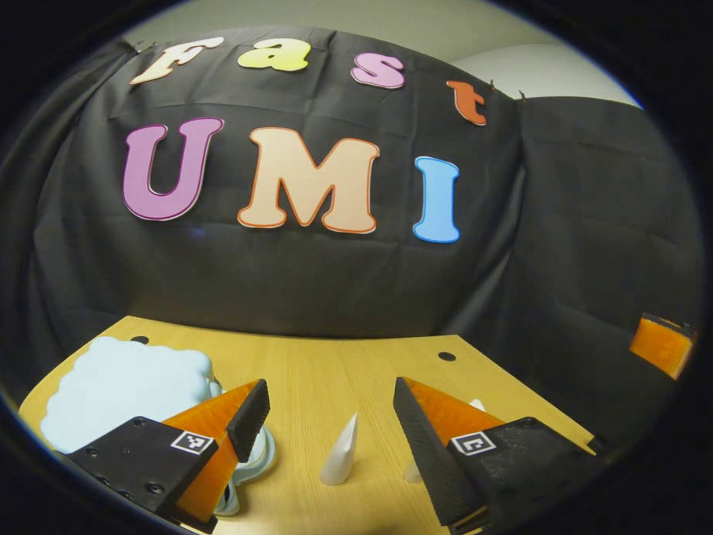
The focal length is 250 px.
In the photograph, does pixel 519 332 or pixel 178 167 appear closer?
pixel 178 167

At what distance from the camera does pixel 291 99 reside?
519 mm

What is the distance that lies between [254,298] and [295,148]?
0.448 metres

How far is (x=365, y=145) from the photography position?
22.90 inches

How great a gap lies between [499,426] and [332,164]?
2.069 feet

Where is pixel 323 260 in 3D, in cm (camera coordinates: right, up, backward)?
(-8.3, 1.9, -61.6)

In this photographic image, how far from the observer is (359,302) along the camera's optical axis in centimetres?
67.0

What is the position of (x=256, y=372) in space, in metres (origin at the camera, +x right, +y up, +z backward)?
(-0.214, -0.256, -0.462)

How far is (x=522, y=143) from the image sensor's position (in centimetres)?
70.9

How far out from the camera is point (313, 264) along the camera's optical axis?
61.1cm

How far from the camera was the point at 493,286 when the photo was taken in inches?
30.45

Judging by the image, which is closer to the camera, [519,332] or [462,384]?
[462,384]

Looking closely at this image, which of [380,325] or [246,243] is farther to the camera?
[380,325]

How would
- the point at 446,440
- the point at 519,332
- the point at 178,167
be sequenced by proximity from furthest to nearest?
1. the point at 519,332
2. the point at 178,167
3. the point at 446,440

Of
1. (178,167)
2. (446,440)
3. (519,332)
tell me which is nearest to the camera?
(446,440)

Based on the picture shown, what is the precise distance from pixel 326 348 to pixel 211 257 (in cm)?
40.2

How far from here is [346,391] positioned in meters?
0.452

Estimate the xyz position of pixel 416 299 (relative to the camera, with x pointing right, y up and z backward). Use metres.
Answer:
(0.177, -0.106, -0.712)

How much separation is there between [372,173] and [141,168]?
24.57 inches

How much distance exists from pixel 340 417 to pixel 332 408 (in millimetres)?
30

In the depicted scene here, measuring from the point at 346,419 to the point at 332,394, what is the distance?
0.078 m

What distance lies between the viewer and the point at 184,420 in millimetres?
70

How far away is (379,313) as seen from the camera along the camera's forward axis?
697mm
